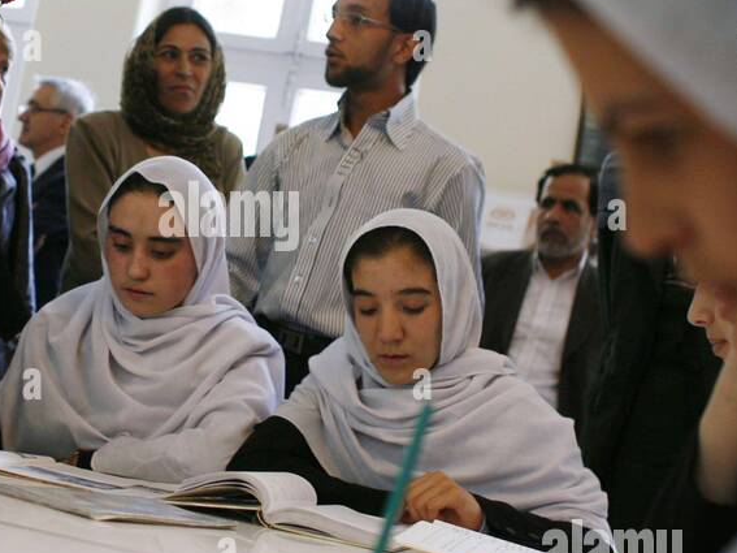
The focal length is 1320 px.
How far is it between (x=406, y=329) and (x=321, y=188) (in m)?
0.89

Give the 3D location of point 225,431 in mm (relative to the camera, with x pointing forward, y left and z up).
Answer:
(2582, 282, -304)

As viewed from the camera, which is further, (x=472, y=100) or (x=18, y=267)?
(x=472, y=100)

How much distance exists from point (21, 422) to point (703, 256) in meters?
2.30

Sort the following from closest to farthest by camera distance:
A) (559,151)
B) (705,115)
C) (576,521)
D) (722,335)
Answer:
(705,115) < (722,335) < (576,521) < (559,151)

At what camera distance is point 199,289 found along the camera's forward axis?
2.89 metres

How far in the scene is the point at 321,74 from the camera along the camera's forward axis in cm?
744

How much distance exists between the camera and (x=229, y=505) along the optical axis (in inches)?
78.7

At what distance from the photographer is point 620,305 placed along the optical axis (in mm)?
3378

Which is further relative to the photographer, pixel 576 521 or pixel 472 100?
pixel 472 100

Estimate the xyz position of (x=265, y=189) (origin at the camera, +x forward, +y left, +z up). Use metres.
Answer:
(3.54, 0.28, 0.23)

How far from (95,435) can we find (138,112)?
4.37ft

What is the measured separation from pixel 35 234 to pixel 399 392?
2452 mm

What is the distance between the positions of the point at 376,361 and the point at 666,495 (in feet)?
3.79

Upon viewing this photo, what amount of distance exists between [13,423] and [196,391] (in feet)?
1.41

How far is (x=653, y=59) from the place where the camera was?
0.62m

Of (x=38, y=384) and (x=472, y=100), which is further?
(x=472, y=100)

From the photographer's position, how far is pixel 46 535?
1438 mm

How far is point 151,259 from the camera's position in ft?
9.26

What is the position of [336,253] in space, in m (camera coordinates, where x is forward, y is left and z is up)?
(3.32, 0.08, 0.06)

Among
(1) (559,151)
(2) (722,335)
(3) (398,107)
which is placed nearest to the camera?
(2) (722,335)

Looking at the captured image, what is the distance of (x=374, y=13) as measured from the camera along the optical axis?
11.5 ft

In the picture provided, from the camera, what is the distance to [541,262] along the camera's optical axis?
15.4 ft
